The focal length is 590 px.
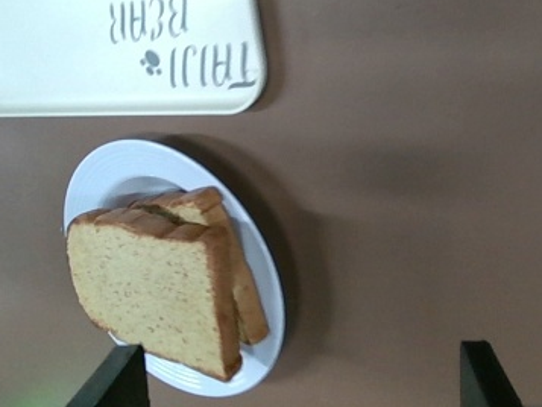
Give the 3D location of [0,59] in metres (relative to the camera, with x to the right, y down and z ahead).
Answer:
(-0.241, -0.130, 0.547)

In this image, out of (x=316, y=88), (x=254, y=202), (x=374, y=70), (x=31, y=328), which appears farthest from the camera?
(x=31, y=328)

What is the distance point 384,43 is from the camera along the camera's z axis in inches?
13.26

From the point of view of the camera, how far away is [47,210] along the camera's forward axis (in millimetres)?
597

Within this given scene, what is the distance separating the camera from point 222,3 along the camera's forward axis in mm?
387

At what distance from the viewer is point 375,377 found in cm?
44.2

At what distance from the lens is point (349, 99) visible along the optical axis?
36.5 centimetres

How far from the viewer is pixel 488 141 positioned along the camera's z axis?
0.33 m

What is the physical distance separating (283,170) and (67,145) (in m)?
0.23

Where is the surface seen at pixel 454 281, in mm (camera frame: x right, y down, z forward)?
(118, 50, 373)

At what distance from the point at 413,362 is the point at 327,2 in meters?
0.25

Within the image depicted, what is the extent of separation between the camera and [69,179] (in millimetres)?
560

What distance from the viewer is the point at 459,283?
37.2 centimetres

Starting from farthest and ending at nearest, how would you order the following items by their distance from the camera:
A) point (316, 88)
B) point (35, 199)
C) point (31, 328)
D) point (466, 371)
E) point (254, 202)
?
1. point (31, 328)
2. point (35, 199)
3. point (254, 202)
4. point (316, 88)
5. point (466, 371)

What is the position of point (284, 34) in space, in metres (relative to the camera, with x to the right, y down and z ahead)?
(0.009, -0.109, 0.373)

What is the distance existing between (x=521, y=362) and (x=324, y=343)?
14.9 centimetres

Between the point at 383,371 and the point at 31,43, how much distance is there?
394 millimetres

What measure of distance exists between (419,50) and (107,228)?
24.8 cm

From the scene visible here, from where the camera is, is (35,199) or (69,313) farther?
(69,313)

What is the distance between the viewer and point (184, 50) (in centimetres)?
42.2

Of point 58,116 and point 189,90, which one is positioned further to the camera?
point 58,116

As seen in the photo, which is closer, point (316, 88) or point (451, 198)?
point (451, 198)

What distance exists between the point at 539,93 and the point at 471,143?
49 millimetres
